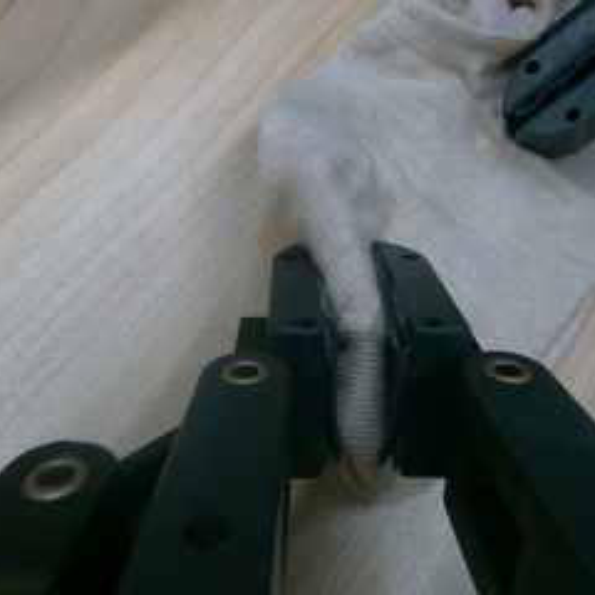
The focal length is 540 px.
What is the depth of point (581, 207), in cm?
12.9
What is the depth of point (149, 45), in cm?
13.8
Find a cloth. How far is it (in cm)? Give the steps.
Location: (392, 162)
Edges: (317, 71), (564, 352)
Span in pixels = √((564 - 317)² + (352 - 71)²) = 374 px
Real span ≈ 8.7 cm
Distance from the camera = focal length · real span / span in pixels = 540 · 8.7 / 374 = 12.6 cm
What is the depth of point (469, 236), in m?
0.119
